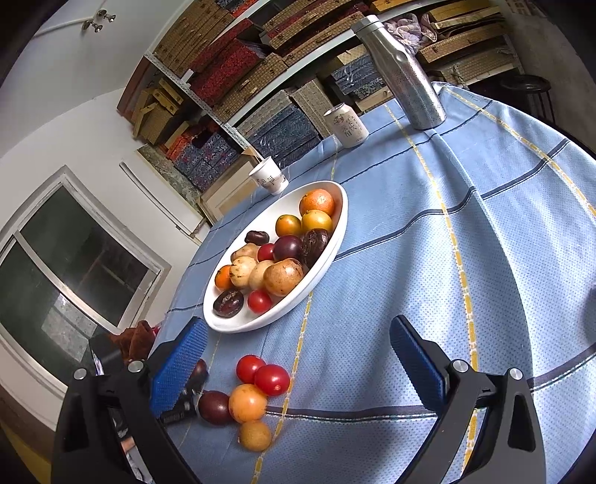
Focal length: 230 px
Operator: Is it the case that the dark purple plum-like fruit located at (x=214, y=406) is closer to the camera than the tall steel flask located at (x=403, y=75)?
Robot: Yes.
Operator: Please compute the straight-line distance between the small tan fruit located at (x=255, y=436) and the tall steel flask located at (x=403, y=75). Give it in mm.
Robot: About 472mm.
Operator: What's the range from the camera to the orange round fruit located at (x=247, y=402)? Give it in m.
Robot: About 0.164m.
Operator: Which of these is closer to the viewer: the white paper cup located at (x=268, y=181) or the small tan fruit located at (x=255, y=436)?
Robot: The small tan fruit.
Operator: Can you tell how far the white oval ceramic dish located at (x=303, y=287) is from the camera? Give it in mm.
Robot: About 200mm.
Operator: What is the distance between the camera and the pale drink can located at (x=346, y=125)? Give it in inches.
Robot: About 15.7in.
